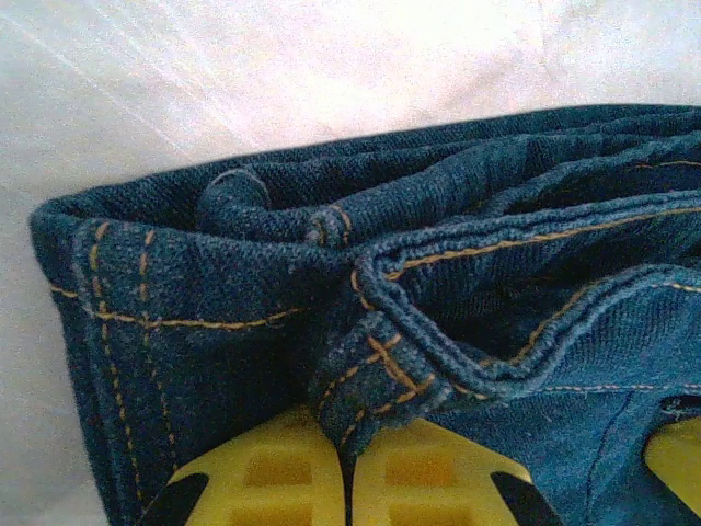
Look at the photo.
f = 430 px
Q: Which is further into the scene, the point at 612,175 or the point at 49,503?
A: the point at 612,175
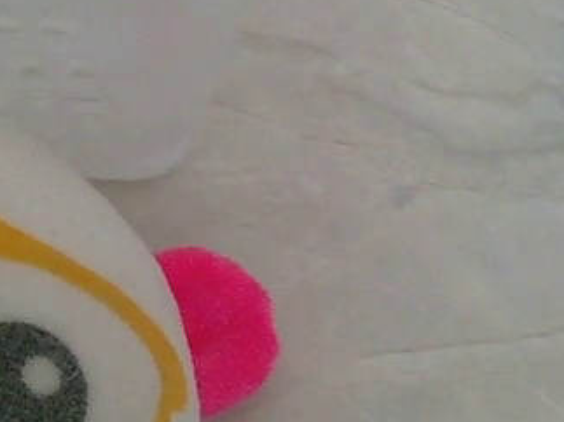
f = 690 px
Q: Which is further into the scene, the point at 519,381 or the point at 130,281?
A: the point at 519,381
